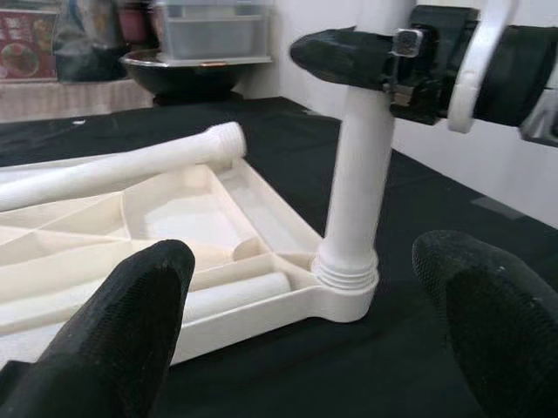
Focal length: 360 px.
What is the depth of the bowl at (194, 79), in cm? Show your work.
True size ≈ 26.4 cm
Opposite edges: (126, 68), (233, 86)
Apparent size = √((233 - 126)² + (86 - 68)²) = 109 px
Distance = focal length × true size / apparent size = 360 × 26.4 / 109 = 87.2 cm
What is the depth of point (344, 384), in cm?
24.9
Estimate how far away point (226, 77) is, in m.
0.90
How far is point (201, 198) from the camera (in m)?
0.45
